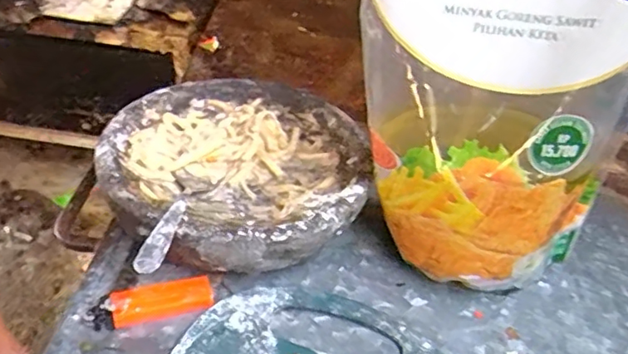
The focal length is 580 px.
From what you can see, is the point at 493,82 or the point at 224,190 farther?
the point at 224,190

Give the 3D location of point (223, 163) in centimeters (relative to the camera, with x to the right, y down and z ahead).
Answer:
(-7.2, -1.1, 46.0)

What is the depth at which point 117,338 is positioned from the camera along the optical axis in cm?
36.5

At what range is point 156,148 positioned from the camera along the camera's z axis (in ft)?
1.488

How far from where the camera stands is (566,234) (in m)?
0.432

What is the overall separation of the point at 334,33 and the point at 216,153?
34.2cm

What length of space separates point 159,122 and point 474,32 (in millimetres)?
261

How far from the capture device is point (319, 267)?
429mm

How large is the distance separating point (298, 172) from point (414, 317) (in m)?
0.145

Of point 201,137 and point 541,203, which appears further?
point 201,137

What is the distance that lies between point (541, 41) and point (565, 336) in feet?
0.650

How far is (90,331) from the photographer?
36.9 centimetres

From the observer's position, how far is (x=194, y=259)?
0.381m

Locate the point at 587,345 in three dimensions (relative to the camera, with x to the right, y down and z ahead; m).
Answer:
(0.184, 0.113, 0.388)

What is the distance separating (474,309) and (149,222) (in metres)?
0.231

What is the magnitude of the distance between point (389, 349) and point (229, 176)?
180 millimetres

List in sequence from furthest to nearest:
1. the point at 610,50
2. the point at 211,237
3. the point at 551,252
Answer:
the point at 551,252, the point at 211,237, the point at 610,50

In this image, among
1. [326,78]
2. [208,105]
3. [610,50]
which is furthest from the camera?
[326,78]

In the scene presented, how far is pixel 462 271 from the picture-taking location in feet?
1.301

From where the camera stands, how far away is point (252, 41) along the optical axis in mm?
705

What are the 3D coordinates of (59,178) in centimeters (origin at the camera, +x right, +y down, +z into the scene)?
(-70.8, 0.3, 160.6)

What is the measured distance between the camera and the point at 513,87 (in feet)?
1.132

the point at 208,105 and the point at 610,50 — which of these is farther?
the point at 208,105
